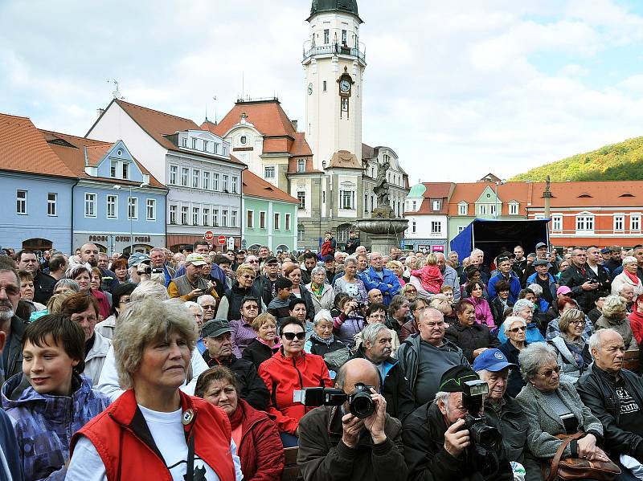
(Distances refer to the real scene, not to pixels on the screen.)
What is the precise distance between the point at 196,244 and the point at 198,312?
6.17m

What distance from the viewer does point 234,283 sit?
930 cm

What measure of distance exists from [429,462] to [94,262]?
7.41m

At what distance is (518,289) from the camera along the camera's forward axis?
10875mm

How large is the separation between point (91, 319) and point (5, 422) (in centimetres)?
255

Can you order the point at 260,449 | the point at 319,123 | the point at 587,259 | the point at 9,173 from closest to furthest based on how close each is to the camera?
1. the point at 260,449
2. the point at 587,259
3. the point at 9,173
4. the point at 319,123

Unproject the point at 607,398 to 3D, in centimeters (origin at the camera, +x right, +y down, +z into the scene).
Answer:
(276, 153, 553)

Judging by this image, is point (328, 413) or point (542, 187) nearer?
point (328, 413)

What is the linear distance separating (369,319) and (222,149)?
142 ft

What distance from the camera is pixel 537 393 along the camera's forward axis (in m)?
5.22

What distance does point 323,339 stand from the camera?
7.15m

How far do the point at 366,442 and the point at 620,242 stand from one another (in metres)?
71.0

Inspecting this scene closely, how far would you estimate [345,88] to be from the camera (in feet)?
204

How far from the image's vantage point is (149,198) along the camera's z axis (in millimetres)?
40281

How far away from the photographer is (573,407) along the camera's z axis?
5.27 metres

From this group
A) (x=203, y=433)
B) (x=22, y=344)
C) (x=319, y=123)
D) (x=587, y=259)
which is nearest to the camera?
(x=203, y=433)

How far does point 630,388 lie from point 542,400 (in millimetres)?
1206

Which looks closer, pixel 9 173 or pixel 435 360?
pixel 435 360

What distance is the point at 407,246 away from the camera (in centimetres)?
6788

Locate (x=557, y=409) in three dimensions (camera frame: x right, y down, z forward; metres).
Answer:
(2.15, 1.54, 5.22)

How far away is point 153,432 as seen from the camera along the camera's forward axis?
2529mm

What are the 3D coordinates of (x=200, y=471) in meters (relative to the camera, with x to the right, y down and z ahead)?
(-0.53, 1.02, 2.52)

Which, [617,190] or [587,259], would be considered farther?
[617,190]
